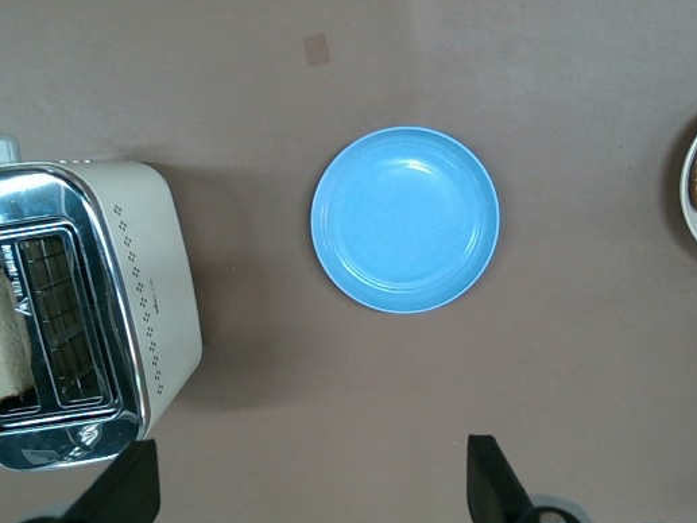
In the real scene, pixel 50,508 and pixel 650,465 are separated by 737 millimetres, point to point.
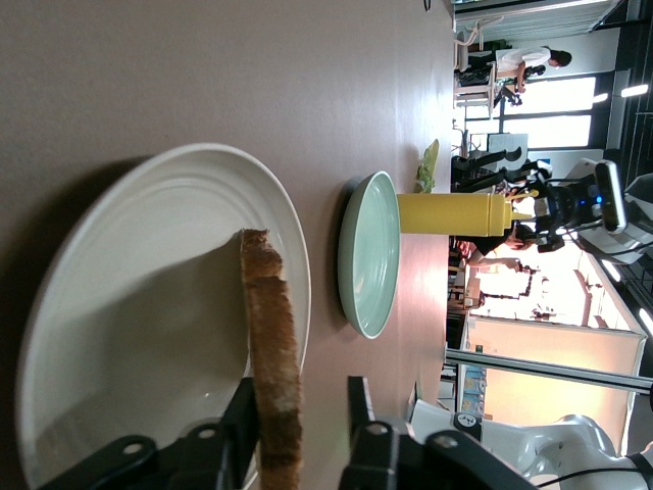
In the real scene, pixel 332,72 and pixel 174,117 are separated by 232 millimetres, point to point.
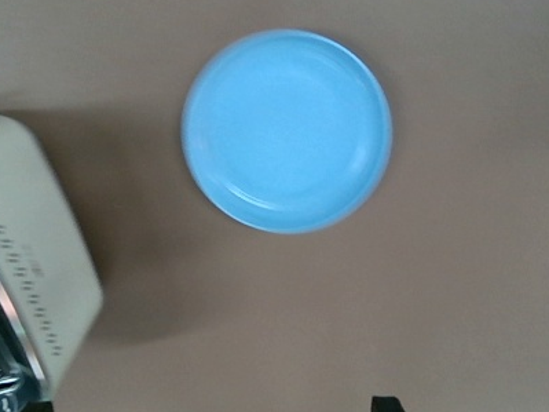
In the real scene, pixel 336,4 and pixel 280,285 are separated by 301 millimetres, point to point.
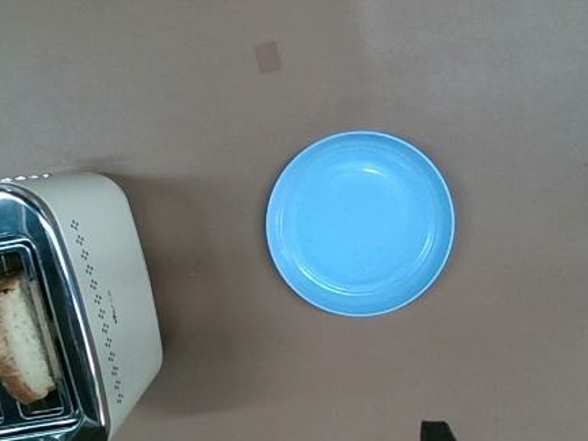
In the real scene, pixel 53,122 and pixel 144,57 are separated by 124 millimetres, point to point.
